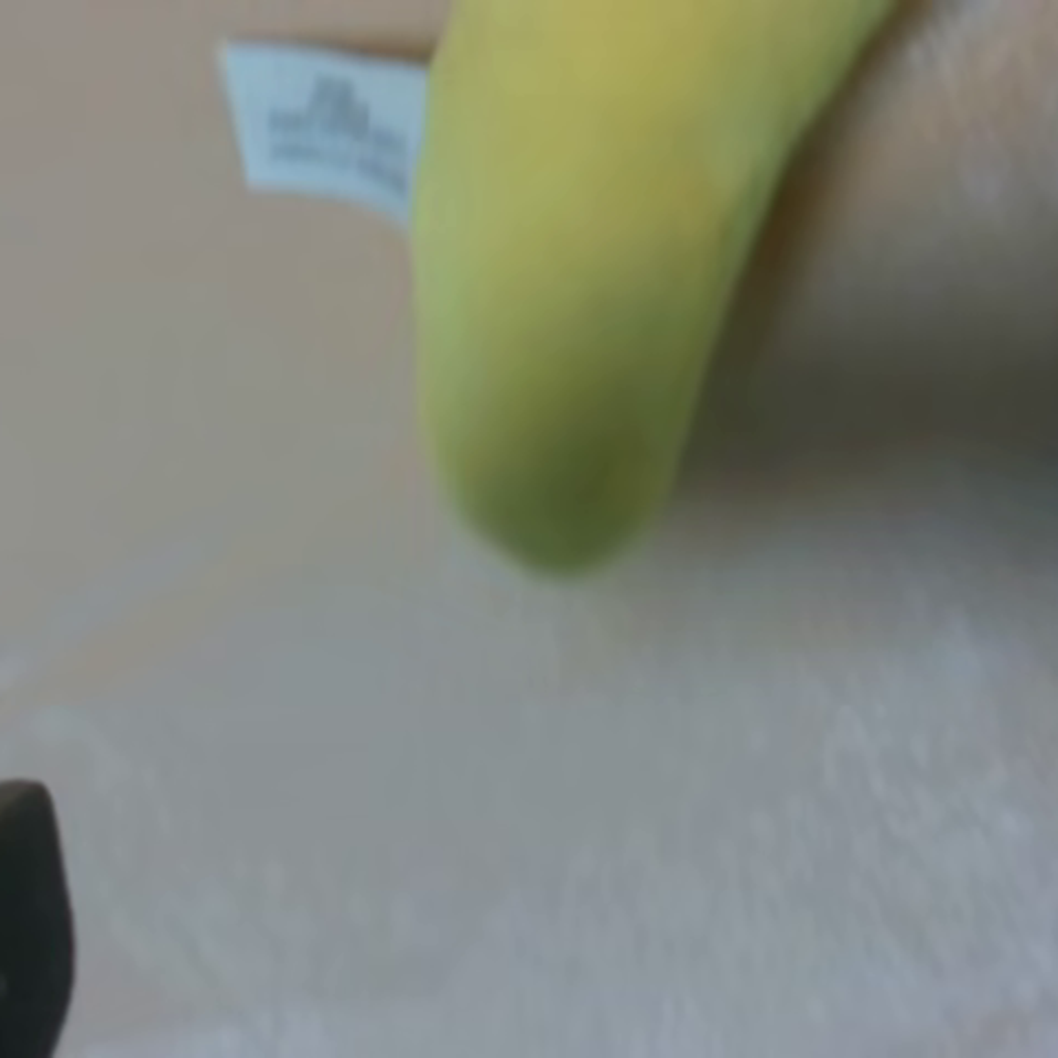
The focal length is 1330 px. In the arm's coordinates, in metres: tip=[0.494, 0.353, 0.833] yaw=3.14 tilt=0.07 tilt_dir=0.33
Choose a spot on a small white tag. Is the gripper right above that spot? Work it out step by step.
Small white tag: pixel (329, 122)
Spot straight below the gripper: (578, 485)
Error right in the picture: about -0.036 m
Error up in the picture: about 0.054 m
Picture right, in the arm's axes = (cos(yaw), sin(yaw)) = (cos(3.14), sin(3.14)) = (-1.000, 0.002)
Picture up, in the arm's axes = (-sin(yaw), cos(yaw)) = (-0.002, -1.000)
Move = error right * picture right + error up * picture up = -0.036 * (-1.000, 0.002) + 0.054 * (-0.002, -1.000) = (0.036, -0.054) m
New position = tip + move = (0.494, 0.353) + (0.036, -0.054) = (0.530, 0.299) m
Length of the move = sqrt(0.036^2 + (-0.054)^2) = 0.065 m
Lined up (within 0.02 m)? 0.065 >= 0.02, so no
